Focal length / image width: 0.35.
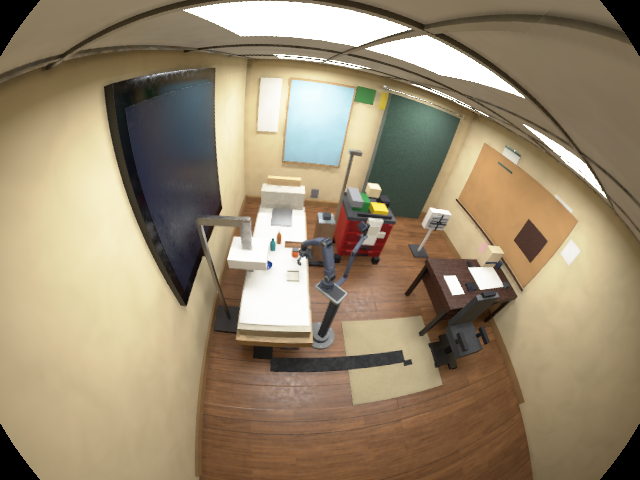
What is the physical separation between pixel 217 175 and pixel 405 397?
3.39 meters

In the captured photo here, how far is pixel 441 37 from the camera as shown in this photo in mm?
313

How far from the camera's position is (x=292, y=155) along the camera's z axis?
3805 millimetres

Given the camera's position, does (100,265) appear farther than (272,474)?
No

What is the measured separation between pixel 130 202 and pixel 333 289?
167.3 cm

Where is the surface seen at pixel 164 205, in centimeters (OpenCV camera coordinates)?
(-100.4, -22.3, 118.0)

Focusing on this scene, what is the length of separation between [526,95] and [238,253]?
1882 mm

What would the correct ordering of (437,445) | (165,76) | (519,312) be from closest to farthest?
(165,76), (437,445), (519,312)

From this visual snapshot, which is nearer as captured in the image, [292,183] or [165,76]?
[165,76]

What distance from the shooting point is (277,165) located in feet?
12.96

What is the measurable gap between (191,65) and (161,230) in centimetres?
129.4

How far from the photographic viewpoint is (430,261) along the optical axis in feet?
8.79

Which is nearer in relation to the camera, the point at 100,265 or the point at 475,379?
the point at 100,265

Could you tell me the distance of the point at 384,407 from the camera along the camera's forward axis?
1.95 meters

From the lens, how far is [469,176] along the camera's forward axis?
364.5cm

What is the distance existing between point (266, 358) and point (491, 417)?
10.650 ft

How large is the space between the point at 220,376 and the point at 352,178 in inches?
156.46

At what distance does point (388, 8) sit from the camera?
268mm

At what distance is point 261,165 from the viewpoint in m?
3.91

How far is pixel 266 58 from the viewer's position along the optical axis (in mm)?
2543

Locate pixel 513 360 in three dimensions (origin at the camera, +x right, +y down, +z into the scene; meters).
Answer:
(3.084, 1.920, 2.203)

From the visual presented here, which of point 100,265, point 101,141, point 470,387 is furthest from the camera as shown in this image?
point 470,387

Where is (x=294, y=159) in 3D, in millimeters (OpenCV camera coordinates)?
(-466, -1471, 3863)
